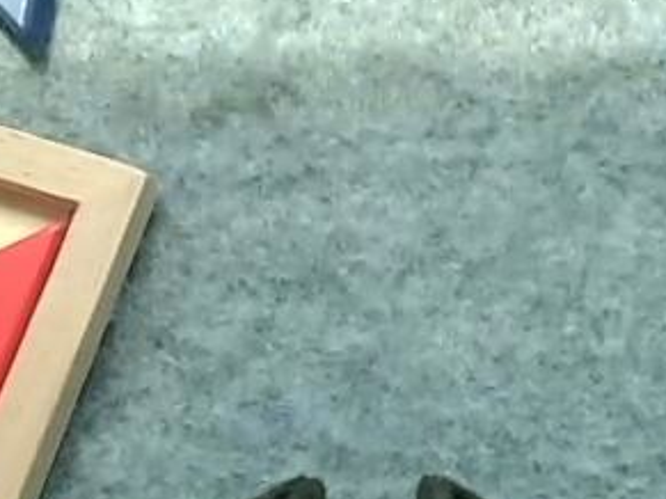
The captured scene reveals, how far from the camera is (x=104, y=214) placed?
0.597 feet

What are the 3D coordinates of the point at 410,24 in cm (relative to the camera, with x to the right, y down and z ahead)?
(1.5, -4.3, 19.9)

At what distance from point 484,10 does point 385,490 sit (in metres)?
0.093

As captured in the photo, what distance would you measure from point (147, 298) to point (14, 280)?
2.2 cm

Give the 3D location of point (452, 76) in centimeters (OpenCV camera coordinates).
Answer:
(2.2, -3.2, 19.5)

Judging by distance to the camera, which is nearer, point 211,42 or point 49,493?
point 49,493

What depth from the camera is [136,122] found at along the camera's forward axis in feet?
0.646

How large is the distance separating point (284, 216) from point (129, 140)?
3.3 cm

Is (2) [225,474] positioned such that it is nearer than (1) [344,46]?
Yes

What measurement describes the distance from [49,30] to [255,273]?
0.063 meters

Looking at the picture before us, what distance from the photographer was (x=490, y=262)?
0.182 meters

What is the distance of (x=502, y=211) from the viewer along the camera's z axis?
7.29 inches

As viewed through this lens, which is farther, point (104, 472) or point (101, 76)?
point (101, 76)

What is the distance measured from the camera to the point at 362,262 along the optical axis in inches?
7.25

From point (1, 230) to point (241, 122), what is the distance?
1.85 inches

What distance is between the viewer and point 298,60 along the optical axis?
198 millimetres

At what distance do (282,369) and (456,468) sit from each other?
0.035 meters

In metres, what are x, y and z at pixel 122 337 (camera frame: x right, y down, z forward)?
(-0.037, 0.016, 0.183)

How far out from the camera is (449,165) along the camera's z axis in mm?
189

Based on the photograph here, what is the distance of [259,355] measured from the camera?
0.180m

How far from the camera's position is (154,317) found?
18.4 centimetres
